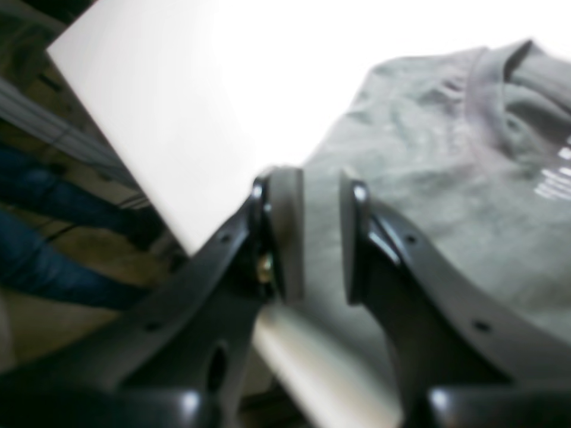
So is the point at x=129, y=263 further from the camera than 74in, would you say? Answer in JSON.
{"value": false}
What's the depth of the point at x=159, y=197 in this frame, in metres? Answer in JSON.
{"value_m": 0.307}
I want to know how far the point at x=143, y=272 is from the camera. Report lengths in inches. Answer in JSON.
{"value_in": 49.0}
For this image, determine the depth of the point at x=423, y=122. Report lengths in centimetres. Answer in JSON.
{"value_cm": 22.8}
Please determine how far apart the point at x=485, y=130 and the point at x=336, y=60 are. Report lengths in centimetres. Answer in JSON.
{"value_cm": 14.6}
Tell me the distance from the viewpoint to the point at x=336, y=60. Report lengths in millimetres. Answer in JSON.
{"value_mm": 288}
